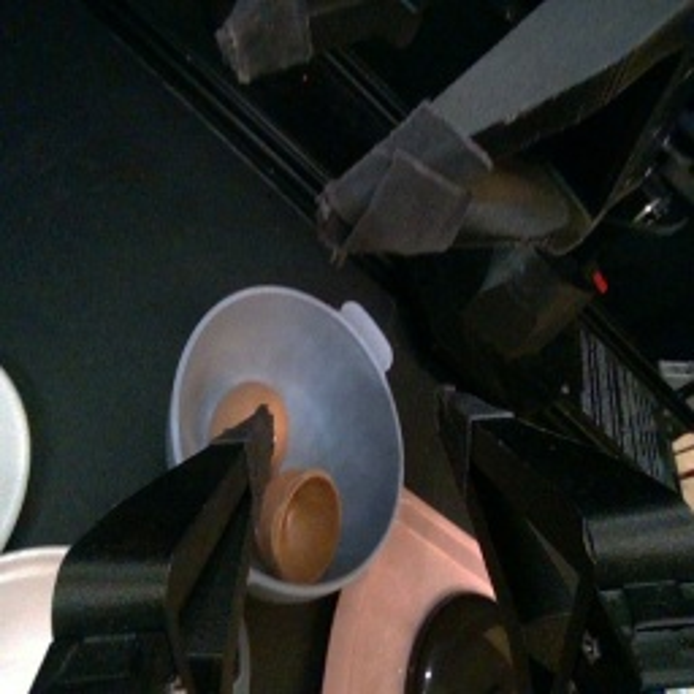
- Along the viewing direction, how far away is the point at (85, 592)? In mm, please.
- 69 millimeters
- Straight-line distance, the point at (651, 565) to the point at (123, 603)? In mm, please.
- 88 millimeters
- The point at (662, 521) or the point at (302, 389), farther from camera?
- the point at (302, 389)
